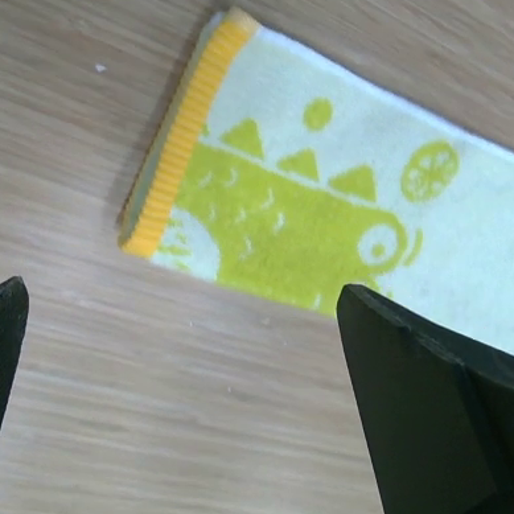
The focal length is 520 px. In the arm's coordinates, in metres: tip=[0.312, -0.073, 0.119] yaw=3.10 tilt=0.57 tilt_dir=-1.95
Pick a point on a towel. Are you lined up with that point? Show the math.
Towel: at (293, 183)
Spot straight below the gripper: (145, 199)
Error right in the picture ≈ 0.077 m
Error up in the picture ≈ -0.001 m
Picture right, in the arm's axes = (cos(yaw), sin(yaw)) = (cos(3.10), sin(3.10)) = (-0.999, 0.042)
Picture up, in the arm's axes = (-sin(yaw), cos(yaw)) = (-0.042, -0.999)
Move = error right · picture right + error up · picture up = 0.077 · (-0.999, 0.042) + (-0.001) · (-0.042, -0.999) = (-0.077, 0.004) m
Target = tip + move = (0.312, -0.073) + (-0.077, 0.004) = (0.235, -0.069) m
Distance to move = √((-0.077)² + 0.004²) = 0.077 m
Lined up (within 0.02 m)? 0.077 ≥ 0.02, so no
